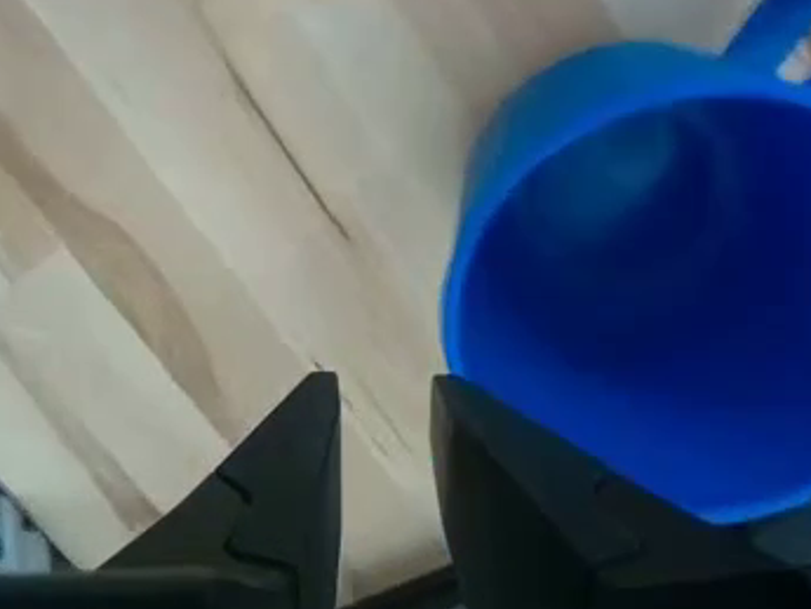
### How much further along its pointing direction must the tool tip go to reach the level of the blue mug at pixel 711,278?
8.5 cm

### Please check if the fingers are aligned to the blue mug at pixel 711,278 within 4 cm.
no

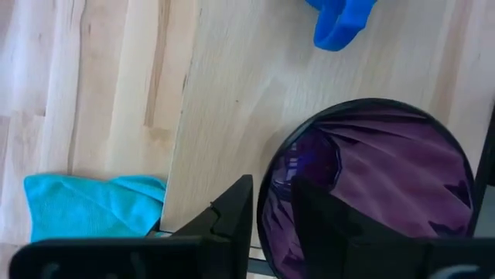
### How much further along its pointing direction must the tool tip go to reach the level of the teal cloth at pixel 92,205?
20.0 cm

